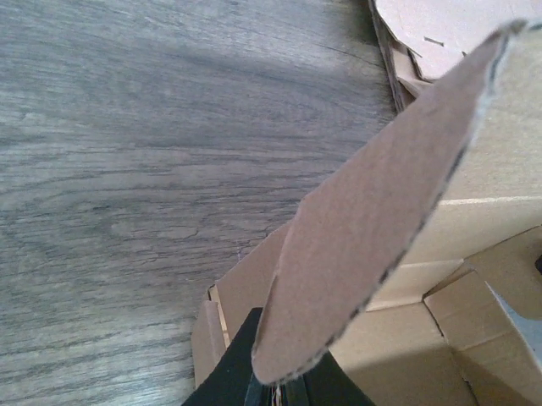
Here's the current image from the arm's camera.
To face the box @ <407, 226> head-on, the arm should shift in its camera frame up.
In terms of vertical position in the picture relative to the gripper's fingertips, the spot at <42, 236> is further up.
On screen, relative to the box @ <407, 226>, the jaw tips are lower.
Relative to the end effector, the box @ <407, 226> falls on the right.
